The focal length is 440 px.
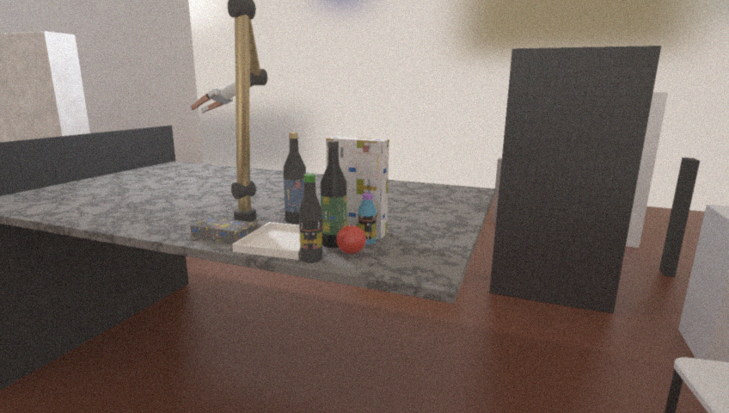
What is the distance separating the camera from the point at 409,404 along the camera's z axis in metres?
1.807

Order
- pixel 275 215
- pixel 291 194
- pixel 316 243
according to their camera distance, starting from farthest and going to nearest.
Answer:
1. pixel 275 215
2. pixel 291 194
3. pixel 316 243

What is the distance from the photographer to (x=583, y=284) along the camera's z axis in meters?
2.572

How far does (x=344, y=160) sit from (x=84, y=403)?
60.21 inches

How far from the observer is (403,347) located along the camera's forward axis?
2207 mm

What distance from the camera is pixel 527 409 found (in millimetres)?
1789

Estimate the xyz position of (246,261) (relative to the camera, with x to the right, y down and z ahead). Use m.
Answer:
(-0.322, 0.148, 1.184)

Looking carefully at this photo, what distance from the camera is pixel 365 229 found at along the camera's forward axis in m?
1.274

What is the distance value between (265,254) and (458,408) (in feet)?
3.715

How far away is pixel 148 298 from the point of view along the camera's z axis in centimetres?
257.8

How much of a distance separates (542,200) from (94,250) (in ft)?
8.031

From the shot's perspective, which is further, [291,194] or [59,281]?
[59,281]

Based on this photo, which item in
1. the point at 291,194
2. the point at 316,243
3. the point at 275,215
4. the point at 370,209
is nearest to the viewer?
the point at 316,243

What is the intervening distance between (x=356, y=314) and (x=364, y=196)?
4.648 feet

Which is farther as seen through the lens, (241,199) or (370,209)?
(241,199)

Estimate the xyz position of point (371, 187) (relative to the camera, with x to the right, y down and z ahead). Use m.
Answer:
(0.022, -0.058, 1.298)

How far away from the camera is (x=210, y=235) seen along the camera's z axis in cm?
130.8

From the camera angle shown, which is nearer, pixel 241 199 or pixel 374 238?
pixel 374 238

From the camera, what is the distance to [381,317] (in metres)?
2.494

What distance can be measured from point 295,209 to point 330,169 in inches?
12.06

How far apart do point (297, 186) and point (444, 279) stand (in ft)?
2.025

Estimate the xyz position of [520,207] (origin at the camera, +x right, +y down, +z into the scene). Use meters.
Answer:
(0.929, 0.008, 2.592)

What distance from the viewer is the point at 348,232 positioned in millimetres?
1181
